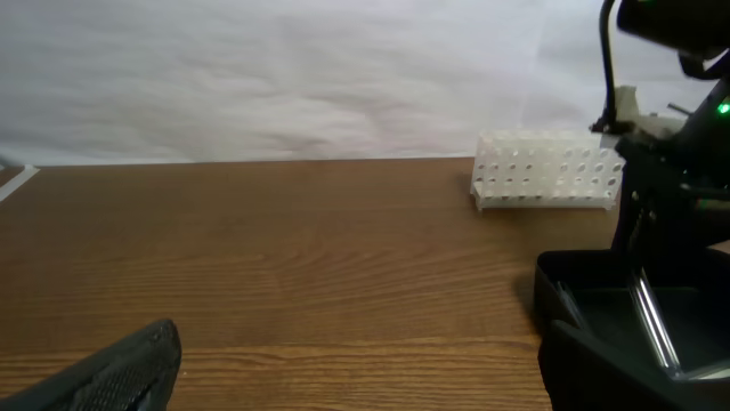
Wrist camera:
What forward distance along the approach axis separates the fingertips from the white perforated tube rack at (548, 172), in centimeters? 36.8
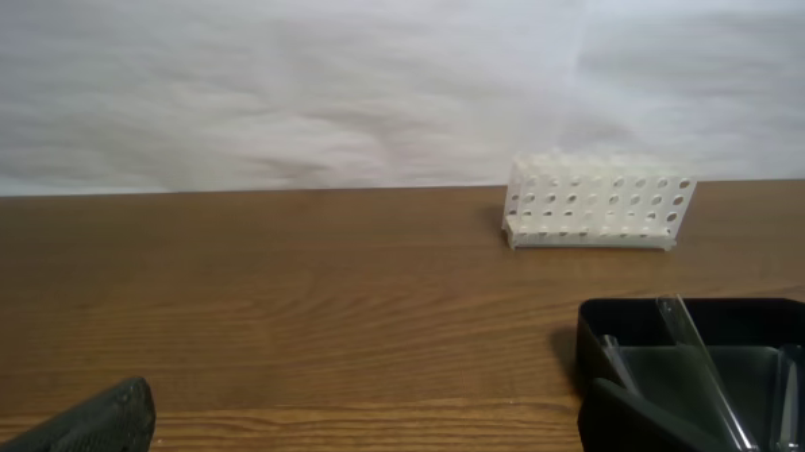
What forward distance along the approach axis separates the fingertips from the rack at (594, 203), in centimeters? 36.7
